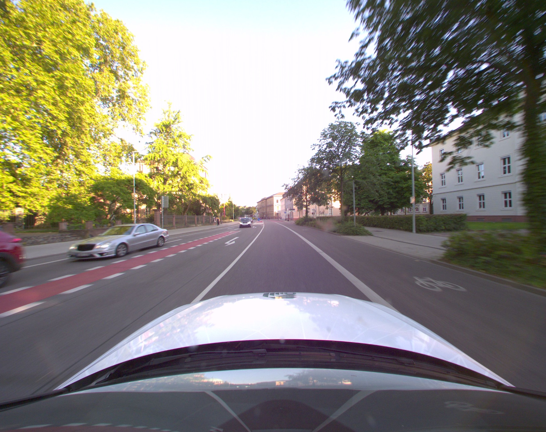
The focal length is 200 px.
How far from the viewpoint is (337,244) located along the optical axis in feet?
36.5

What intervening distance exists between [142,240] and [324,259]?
874 centimetres

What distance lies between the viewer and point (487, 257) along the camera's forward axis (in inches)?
213

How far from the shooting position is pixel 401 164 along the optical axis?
95.1 feet

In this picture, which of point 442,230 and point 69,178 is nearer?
point 442,230

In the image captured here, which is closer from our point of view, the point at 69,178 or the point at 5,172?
the point at 5,172

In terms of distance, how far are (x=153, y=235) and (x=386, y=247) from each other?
11.8 metres

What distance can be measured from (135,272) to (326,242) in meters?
9.09

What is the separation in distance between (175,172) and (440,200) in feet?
141

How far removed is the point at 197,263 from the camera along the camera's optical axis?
693cm

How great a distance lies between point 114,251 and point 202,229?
21586mm

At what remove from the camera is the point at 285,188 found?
34140mm

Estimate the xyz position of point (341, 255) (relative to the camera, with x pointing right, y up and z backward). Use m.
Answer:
(2.49, -1.55, -7.83)

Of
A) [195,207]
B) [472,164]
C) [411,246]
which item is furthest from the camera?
[195,207]

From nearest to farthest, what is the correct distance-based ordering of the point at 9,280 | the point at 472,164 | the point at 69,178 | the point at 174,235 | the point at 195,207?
1. the point at 9,280
2. the point at 472,164
3. the point at 174,235
4. the point at 69,178
5. the point at 195,207

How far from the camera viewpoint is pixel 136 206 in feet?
74.8

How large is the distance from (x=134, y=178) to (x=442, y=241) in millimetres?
26091

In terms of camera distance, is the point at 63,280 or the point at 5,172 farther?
the point at 5,172

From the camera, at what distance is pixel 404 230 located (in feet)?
58.1

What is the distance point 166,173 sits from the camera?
28593 millimetres

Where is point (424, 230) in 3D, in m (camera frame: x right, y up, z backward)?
(11.74, -1.26, -16.25)

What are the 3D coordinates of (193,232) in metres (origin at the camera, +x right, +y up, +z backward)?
(-10.55, -2.17, -25.77)

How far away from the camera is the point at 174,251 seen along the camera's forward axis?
9.96m
